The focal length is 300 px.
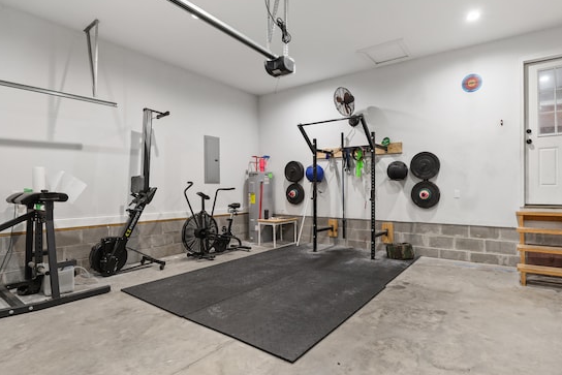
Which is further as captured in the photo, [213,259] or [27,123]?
[213,259]

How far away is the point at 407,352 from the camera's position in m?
2.14

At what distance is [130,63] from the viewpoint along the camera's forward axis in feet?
16.3

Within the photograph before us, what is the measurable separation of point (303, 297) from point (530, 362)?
1.95 meters

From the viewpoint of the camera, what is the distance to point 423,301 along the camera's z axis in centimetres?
311

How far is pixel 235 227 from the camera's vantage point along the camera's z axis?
657 centimetres

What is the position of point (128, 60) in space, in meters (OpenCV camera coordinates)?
(-2.48, -2.07, 4.94)

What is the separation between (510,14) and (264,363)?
5.14m

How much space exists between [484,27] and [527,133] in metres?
1.70

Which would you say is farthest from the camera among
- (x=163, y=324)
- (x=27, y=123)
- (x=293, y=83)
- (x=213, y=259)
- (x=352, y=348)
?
(x=293, y=83)

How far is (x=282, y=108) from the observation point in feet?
23.0

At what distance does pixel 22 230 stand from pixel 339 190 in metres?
5.04

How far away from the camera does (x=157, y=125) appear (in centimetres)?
533

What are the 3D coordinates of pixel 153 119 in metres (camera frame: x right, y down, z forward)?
(-2.21, -1.18, 5.23)

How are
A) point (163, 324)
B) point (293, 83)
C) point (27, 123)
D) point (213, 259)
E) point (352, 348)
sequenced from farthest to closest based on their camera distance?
point (293, 83), point (213, 259), point (27, 123), point (163, 324), point (352, 348)

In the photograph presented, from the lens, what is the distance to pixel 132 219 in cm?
443

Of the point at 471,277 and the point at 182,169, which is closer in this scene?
the point at 471,277

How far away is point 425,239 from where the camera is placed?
5.13 m

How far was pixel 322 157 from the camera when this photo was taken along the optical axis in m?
6.32

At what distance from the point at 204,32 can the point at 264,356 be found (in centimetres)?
431

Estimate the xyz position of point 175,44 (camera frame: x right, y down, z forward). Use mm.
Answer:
(-1686, -2279, 4824)

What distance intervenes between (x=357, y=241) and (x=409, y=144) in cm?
208

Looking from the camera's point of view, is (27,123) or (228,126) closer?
(27,123)
